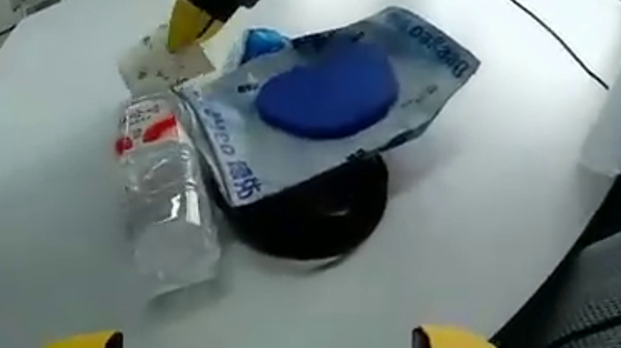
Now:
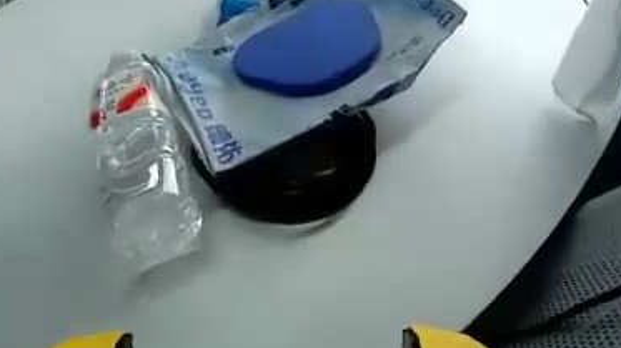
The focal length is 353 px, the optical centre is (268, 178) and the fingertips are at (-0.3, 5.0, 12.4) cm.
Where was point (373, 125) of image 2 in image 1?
[386, 169]
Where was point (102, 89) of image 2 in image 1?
[127, 115]
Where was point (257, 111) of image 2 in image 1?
[277, 151]
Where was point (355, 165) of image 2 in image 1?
[367, 208]
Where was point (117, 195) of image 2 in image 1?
[139, 222]
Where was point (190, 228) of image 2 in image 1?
[208, 258]
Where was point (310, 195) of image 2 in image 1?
[323, 233]
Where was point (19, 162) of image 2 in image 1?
[36, 175]
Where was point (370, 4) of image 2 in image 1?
[389, 52]
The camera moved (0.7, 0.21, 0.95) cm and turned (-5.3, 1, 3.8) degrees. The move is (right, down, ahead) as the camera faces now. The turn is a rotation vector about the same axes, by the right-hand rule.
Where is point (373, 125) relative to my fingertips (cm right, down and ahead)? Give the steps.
Match in image 1: (386, 169)
Lens distortion: small
Corrected for the turn = (386, 169) rotated by (5.3, -1, -3.8) degrees = (378, 129)
Shift in x = 378 - 373 = 5 px, too small to triangulate
Estimated depth ≈ 21.8 cm
Right of the camera ≈ 6.8 cm
Down from the camera ≈ -3.4 cm
Offset = (right, down, depth) - fingertips = (6.8, -3.4, 21.8) - (-0.3, 5.0, 12.4) = (7.1, -8.4, 9.4) cm
Is that point where the fingertips would close? no
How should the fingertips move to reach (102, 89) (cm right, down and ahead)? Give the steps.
Match in image 1: (127, 115)
Lens distortion: too large to triangulate
Estimated depth ≈ 20.1 cm
Right of the camera ≈ -10.6 cm
Down from the camera ≈ -5.7 cm
Offset = (right, down, depth) - fingertips = (-10.6, -5.7, 20.1) - (-0.3, 5.0, 12.4) = (-10.3, -10.7, 7.7) cm
Is that point where the fingertips would close? no
